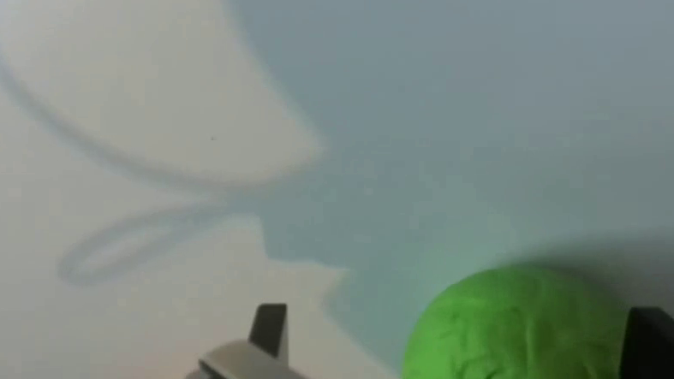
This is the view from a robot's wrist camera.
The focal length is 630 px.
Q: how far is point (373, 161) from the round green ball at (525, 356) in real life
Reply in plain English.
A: The distance is about 3 inches.
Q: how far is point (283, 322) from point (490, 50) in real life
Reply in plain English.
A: The distance is about 4 inches.
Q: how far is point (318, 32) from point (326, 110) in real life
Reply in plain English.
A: The distance is about 1 inch.
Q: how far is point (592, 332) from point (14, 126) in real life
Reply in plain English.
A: The distance is about 8 inches.
